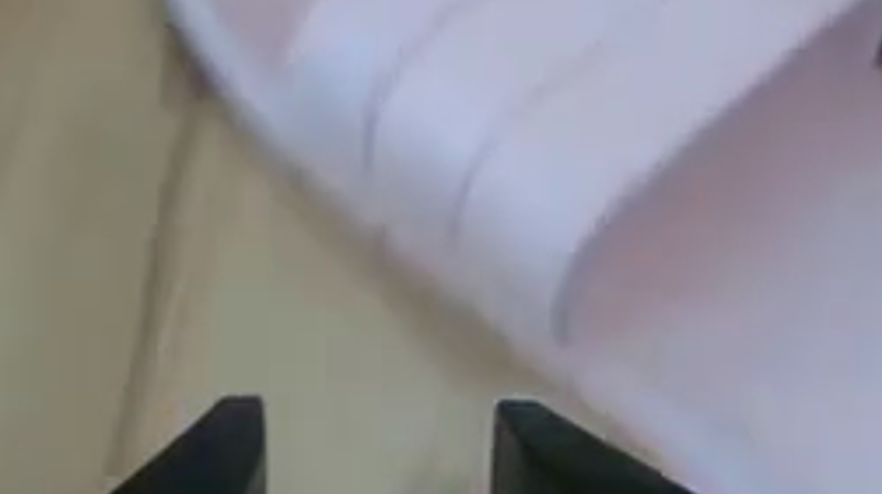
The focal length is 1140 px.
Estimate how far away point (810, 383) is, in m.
0.218
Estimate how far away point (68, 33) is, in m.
0.261
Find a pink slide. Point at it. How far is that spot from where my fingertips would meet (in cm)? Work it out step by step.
Where the fingertips would meet: at (384, 447), depth: about 11.0 cm
Pink slide: at (523, 26), depth: about 20.7 cm
Forward = object depth - fingertip depth = 20.7 - 11.0 = 9.7 cm
Right of the fingertips: about 3.4 cm
Down from the fingertips: about -6.0 cm
Straight-line distance = sqrt(forward^2 + right^2 + down^2) = sqrt(9.7^2 + 3.4^2 + (-6.0)^2) = 11.9 cm
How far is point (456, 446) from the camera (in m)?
0.238
